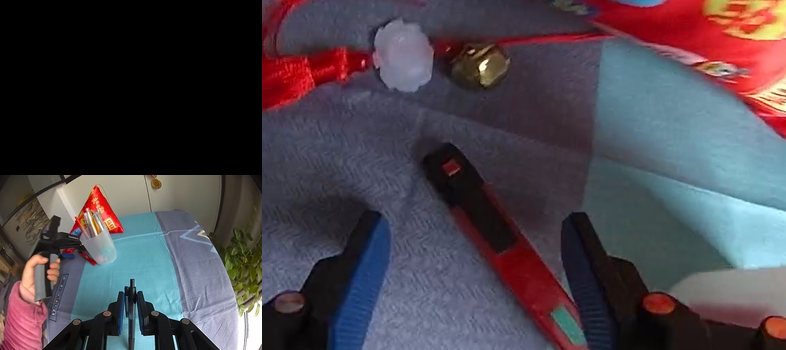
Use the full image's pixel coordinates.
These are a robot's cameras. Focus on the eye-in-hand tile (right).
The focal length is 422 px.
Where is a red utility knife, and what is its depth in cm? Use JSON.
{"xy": [515, 272], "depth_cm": 12.5}
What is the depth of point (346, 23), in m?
0.139
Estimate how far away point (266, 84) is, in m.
0.121
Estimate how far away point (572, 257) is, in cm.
10.2
